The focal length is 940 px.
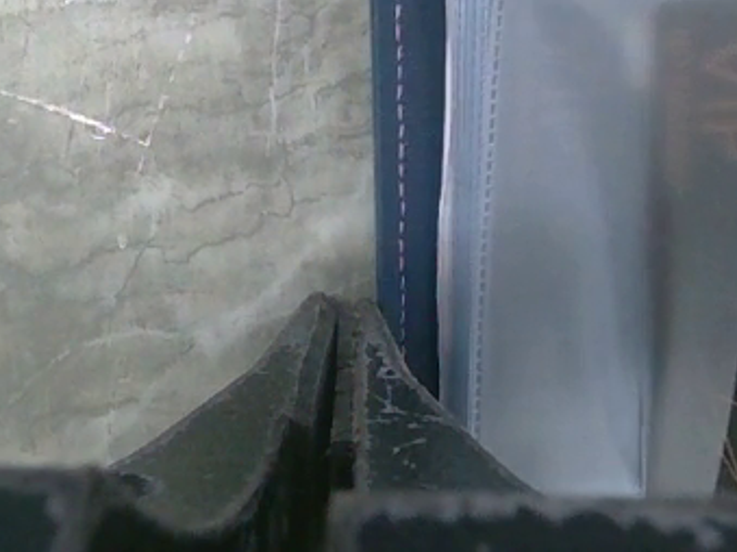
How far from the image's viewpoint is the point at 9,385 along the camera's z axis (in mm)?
147

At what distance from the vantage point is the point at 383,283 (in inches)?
5.93

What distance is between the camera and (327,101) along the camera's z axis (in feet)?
0.472

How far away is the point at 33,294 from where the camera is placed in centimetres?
14.4

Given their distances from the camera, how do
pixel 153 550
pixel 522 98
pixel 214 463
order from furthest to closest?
pixel 522 98, pixel 214 463, pixel 153 550

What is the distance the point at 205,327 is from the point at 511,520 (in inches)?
4.75

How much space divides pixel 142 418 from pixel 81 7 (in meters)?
0.065

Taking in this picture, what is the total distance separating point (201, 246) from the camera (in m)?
0.147

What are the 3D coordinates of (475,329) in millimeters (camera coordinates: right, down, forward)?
(16, 8, 146)

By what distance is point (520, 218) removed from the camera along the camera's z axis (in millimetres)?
142

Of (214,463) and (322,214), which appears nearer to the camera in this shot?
(214,463)

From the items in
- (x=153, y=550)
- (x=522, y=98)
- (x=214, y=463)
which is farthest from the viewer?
(x=522, y=98)

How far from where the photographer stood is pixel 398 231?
5.81 inches

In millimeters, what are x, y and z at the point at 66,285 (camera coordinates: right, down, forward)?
(-46, 1, 144)

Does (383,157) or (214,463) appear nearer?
(214,463)

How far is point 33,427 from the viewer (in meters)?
0.149

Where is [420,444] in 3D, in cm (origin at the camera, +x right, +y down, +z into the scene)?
(0.5, 1.6, 8.9)

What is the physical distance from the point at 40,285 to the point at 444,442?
0.261 ft

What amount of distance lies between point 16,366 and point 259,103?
2.17 inches

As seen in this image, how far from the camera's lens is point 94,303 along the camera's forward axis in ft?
0.479

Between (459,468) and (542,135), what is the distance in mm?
69

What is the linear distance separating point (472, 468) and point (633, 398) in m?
0.077
